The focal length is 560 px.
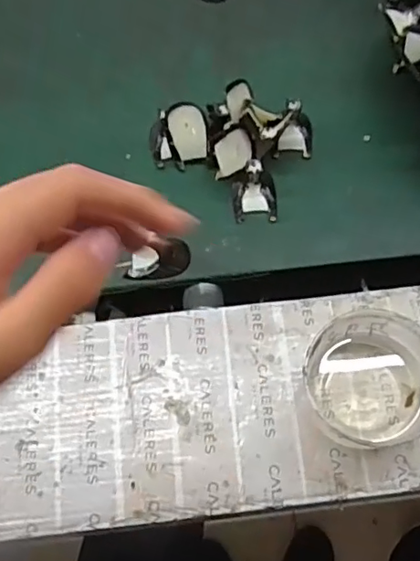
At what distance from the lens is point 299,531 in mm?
1176

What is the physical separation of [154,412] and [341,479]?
0.592 feet

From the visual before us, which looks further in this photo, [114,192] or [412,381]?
[412,381]

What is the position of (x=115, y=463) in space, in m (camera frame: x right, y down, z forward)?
(-0.086, 0.166, 0.489)

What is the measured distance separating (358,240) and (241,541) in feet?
2.968

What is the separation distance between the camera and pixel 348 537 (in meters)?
1.204

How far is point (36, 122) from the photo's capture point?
0.720 meters

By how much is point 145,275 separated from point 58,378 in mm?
139

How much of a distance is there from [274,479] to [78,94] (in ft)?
1.773

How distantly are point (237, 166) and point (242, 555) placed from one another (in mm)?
968

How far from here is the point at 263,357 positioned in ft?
1.743

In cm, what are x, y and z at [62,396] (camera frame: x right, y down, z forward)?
(-14.0, 11.1, 52.5)

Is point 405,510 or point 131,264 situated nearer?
point 131,264

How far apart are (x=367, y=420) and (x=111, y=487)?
238mm

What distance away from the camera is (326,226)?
0.625m

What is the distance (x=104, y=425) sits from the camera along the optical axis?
19.98 inches

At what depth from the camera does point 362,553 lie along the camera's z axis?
118.2cm

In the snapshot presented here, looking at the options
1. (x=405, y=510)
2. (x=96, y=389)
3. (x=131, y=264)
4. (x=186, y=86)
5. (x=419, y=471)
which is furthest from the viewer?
(x=405, y=510)

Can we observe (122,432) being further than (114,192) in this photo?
Yes

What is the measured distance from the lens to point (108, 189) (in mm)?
225

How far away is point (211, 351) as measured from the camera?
1.759 ft

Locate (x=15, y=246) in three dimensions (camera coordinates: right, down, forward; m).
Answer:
(-0.070, -0.011, 0.208)

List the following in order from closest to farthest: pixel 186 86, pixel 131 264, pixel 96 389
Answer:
pixel 96 389, pixel 131 264, pixel 186 86
